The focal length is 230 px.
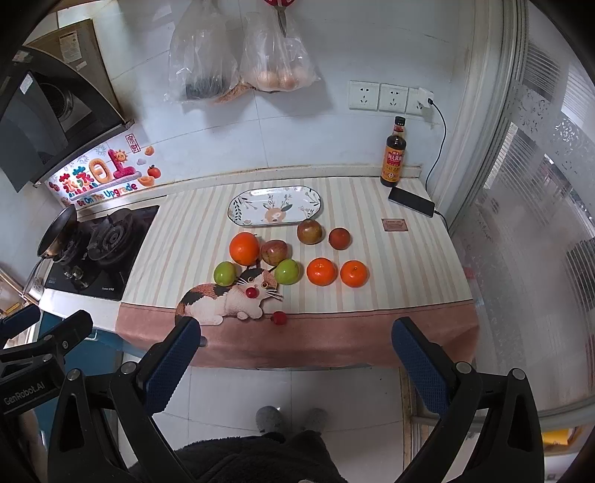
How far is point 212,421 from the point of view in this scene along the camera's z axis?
950 mm

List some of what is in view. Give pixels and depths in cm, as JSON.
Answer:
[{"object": "sauce bottle", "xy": [395, 154], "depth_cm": 61.0}, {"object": "empty oval flowered plate", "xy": [274, 205], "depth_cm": 69.2}, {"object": "phone", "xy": [411, 200], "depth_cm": 66.6}]

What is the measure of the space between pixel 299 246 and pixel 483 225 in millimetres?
577

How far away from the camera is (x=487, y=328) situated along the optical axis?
0.488 metres

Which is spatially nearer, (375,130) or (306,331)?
(306,331)

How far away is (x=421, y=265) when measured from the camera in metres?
0.541

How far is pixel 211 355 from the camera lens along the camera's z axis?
49.8 cm

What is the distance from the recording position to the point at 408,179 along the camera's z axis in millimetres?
739

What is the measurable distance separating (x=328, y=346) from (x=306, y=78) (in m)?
0.604

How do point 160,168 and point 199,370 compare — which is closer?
point 160,168

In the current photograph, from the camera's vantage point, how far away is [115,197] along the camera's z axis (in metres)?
0.803

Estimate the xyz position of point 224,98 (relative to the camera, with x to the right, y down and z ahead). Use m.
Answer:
(-0.190, -0.411, 0.491)

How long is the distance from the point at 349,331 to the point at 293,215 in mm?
360

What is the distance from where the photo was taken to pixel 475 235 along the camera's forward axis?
1.891ft

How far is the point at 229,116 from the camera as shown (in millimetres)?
582

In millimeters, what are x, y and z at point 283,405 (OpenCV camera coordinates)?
(-65, 791, 1009)

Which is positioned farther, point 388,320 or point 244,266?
point 244,266

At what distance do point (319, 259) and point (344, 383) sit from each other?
881 millimetres
